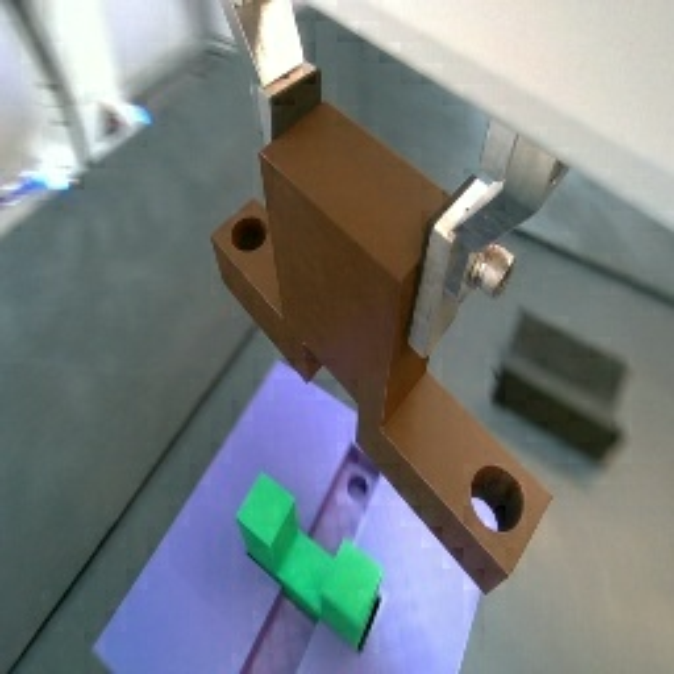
Input: Can you tell how far the spot at pixel (335, 614) is from the camera? A rough figure will do.
Output: Approx. 27 centimetres
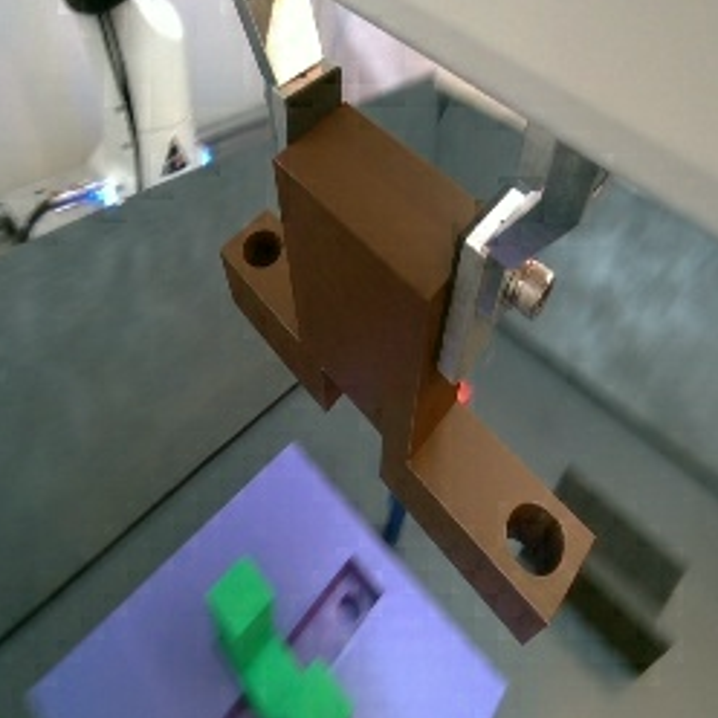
Input: Can you tell how far the spot at pixel (108, 244) is from the camera? A rough figure will do.
Output: Approx. 40 centimetres
